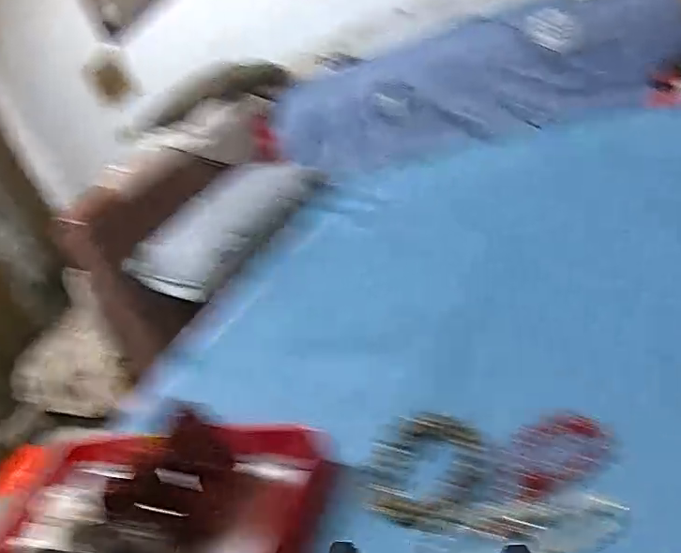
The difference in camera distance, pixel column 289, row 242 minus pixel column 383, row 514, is 423 mm.
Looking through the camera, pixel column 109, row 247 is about 1737 mm away.
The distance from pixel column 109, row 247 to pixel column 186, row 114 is 570 mm.
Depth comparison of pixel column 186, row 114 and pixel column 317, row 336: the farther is pixel column 186, row 114.
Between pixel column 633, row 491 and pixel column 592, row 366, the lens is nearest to pixel column 633, row 491.
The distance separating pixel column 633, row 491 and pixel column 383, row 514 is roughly 107 mm.
